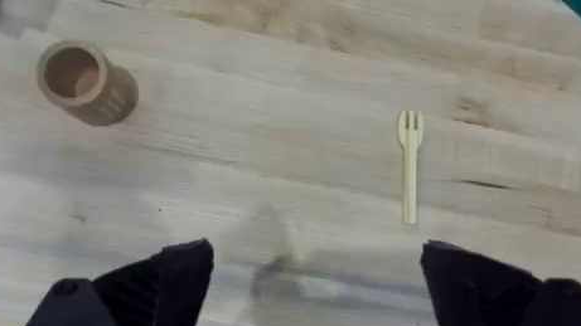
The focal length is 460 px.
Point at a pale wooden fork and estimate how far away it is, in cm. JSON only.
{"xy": [412, 120], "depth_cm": 45.5}
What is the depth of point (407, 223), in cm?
44.8
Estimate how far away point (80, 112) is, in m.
0.398
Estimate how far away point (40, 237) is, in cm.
42.2
